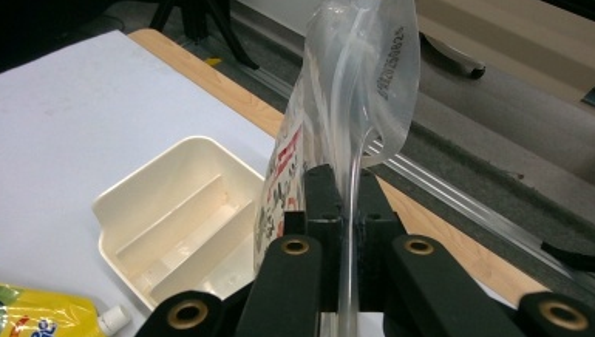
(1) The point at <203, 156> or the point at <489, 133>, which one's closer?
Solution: The point at <203, 156>.
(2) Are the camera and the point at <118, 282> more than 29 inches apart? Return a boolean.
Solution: False
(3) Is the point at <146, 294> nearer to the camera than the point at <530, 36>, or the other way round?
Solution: The point at <146, 294>.
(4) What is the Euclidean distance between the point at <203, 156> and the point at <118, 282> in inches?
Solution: Approx. 6.0 inches.
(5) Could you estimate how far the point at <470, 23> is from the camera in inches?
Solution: Approx. 45.5 inches.
